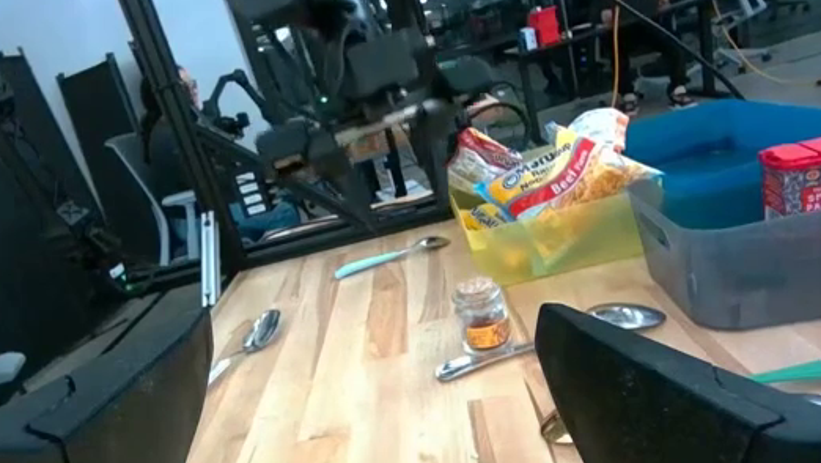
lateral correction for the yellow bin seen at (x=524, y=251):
right
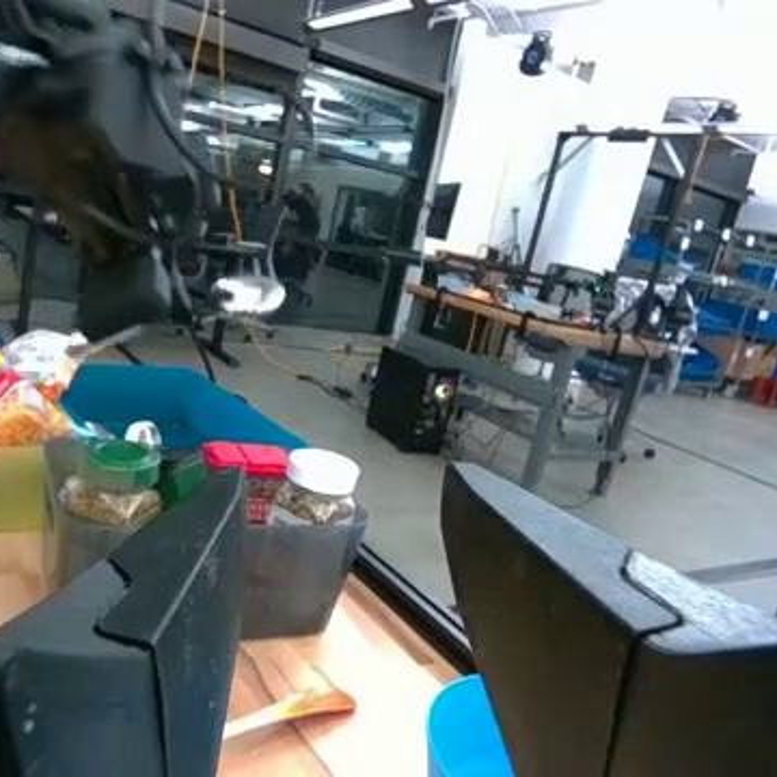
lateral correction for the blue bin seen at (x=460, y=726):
right
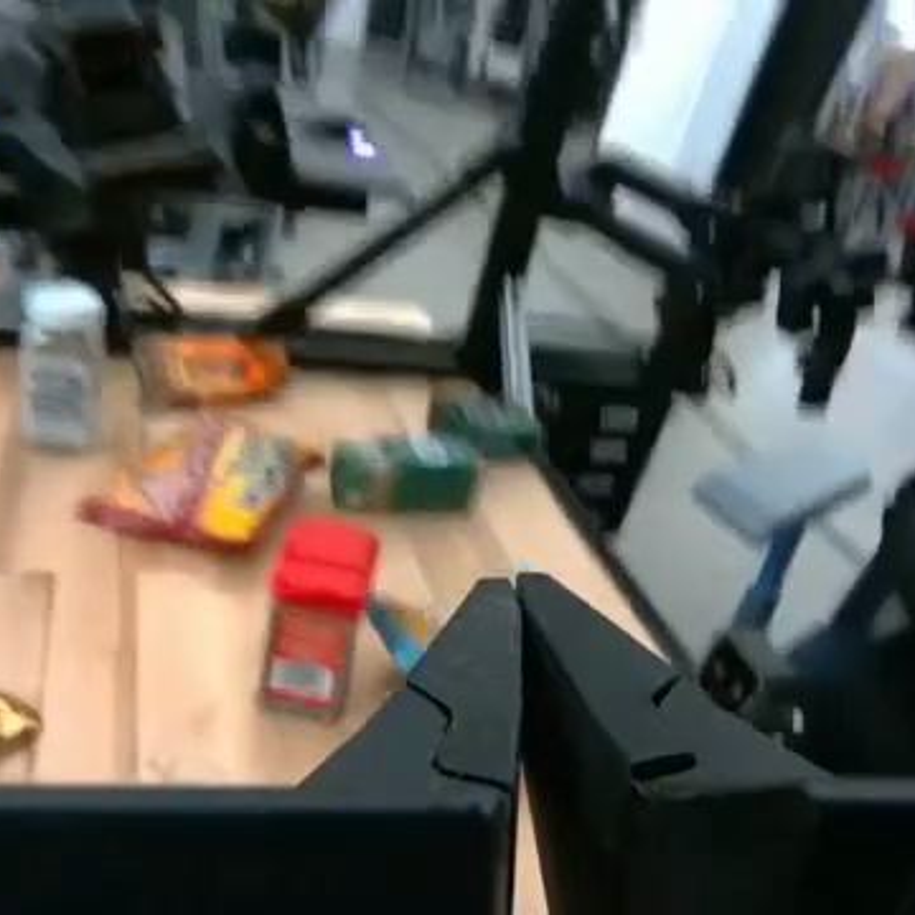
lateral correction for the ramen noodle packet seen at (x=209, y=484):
left
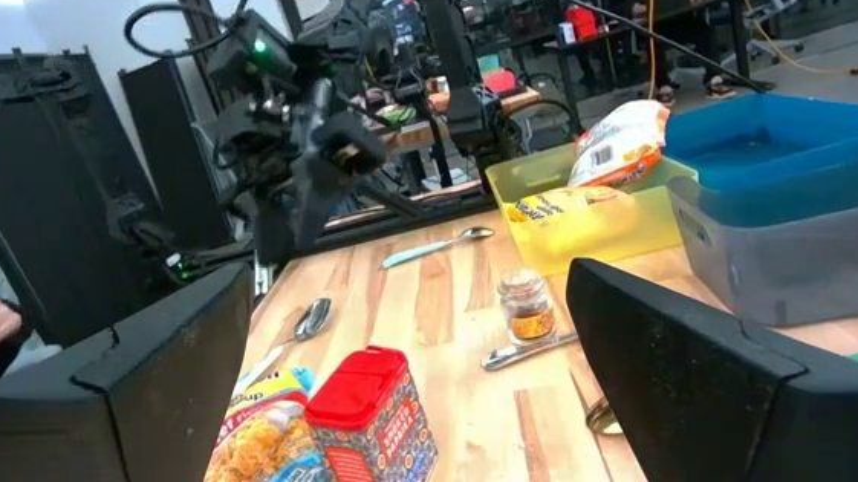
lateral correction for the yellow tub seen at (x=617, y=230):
right
